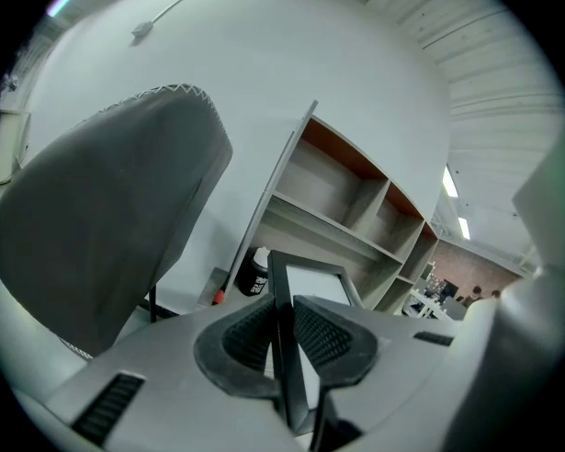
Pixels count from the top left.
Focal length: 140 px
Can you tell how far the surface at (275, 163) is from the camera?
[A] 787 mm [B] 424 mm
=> B
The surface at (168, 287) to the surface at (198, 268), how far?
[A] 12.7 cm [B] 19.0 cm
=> B
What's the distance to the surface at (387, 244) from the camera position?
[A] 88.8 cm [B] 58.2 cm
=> B
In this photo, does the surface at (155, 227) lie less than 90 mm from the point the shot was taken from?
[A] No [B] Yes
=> A
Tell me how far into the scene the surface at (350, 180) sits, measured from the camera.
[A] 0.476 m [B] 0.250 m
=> A
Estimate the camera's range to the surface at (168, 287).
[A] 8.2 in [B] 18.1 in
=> B
